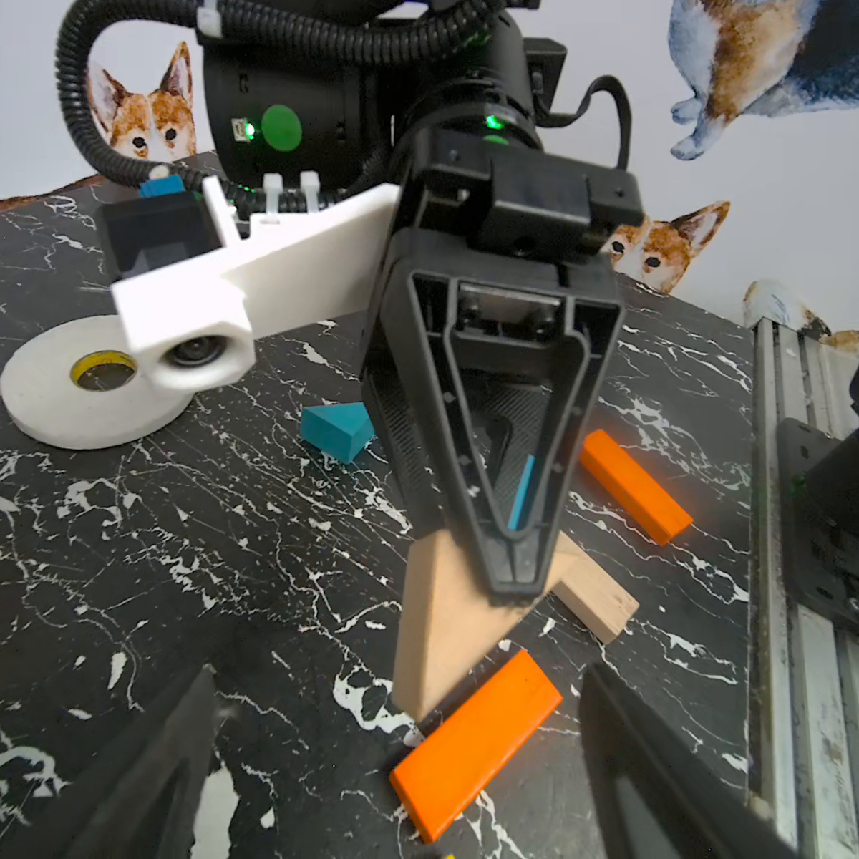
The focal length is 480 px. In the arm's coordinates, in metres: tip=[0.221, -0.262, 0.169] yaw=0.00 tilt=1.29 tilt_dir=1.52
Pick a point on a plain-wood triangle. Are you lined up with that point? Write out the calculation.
Plain-wood triangle: pixel (447, 616)
Spot straight below the gripper: (334, 833)
Offset right in the picture ≈ 0.012 m
Offset up in the picture ≈ 0.017 m
Picture right, in the arm's axes = (cos(yaw), sin(yaw)) = (cos(0.00), sin(0.00)) = (1.000, 0.000)
Picture up, in the arm's axes = (-sin(yaw), cos(yaw)) = (0.000, 1.000)
Move = offset right · picture right + offset up · picture up = 0.012 · (1.000, 0.000) + 0.017 · (0.000, 1.000) = (0.012, 0.017) m
Target = tip + move = (0.221, -0.262) + (0.012, 0.017) = (0.233, -0.245) m
Distance to move = √(0.012² + 0.017²) = 0.021 m
Lined up (within 0.02 m)? 0.021 ≥ 0.02, so no
